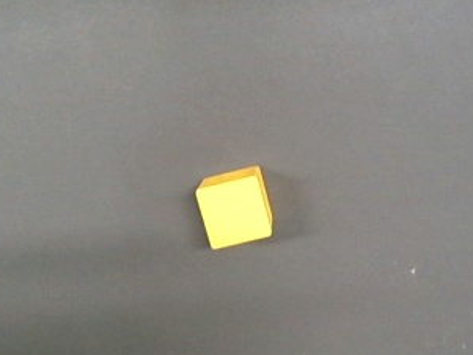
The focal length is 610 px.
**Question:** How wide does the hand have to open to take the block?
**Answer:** 5.4 centimeters

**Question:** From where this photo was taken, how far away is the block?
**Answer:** 47.4 centimeters

